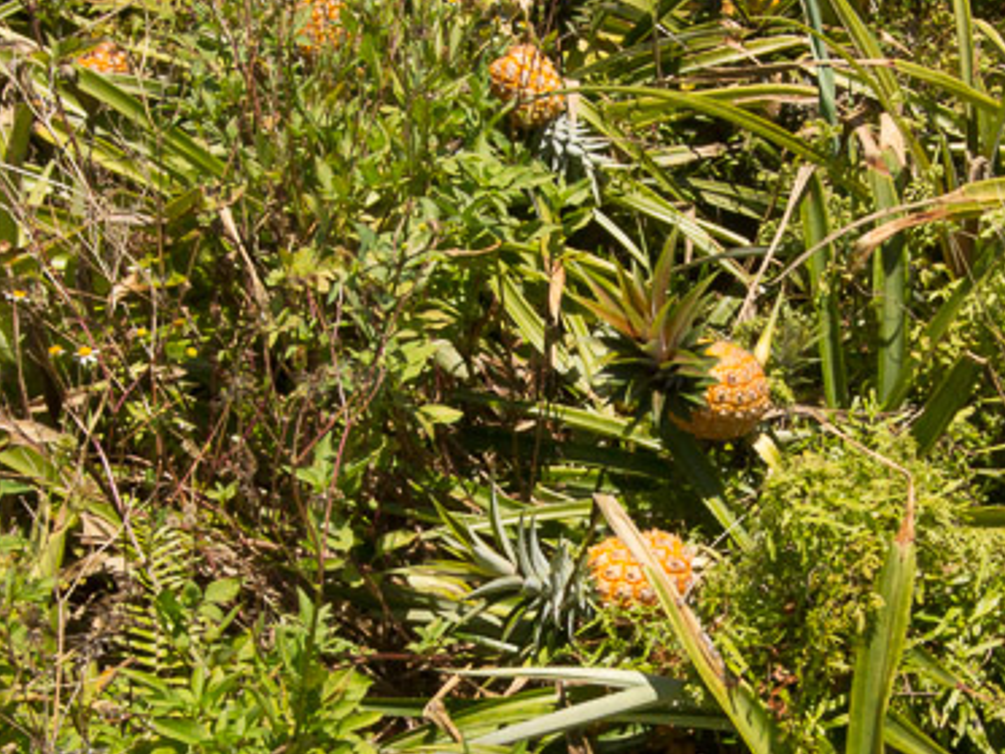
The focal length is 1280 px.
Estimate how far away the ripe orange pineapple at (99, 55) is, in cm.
298.4
